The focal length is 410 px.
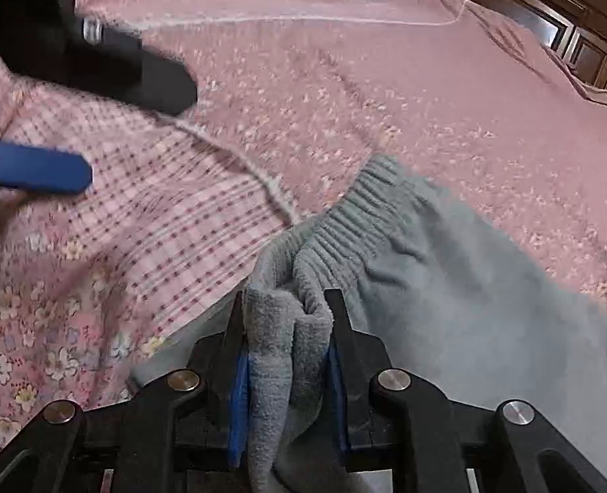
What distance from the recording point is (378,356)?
0.093 meters

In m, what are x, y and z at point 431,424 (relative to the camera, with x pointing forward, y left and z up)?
(0.069, -0.024, -0.033)

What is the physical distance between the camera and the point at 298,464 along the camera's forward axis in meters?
0.103

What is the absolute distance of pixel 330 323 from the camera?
3.88 inches

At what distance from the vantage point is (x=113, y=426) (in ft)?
0.235

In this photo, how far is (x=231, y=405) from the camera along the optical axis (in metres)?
0.077

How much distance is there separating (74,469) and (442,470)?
2.51 inches

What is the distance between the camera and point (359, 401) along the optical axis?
7.9cm

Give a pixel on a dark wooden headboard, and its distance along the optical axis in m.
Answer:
[590,18], 1.528 m

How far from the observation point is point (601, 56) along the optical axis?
1549mm

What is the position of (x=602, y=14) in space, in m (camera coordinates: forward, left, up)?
(1.480, -1.610, 1.158)

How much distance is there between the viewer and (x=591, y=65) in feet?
5.223

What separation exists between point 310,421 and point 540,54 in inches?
70.29

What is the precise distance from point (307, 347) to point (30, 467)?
0.068 metres
